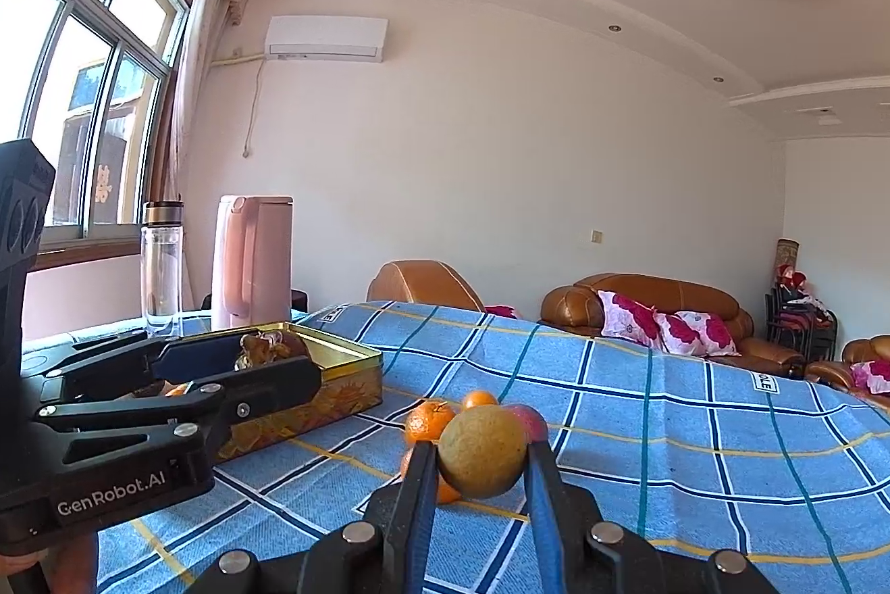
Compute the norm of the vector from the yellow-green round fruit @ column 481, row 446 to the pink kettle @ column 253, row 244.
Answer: About 532 mm.
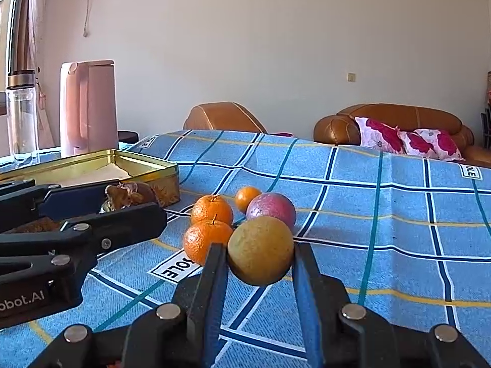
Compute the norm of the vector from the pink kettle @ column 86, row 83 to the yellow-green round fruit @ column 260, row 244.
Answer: About 565 mm.
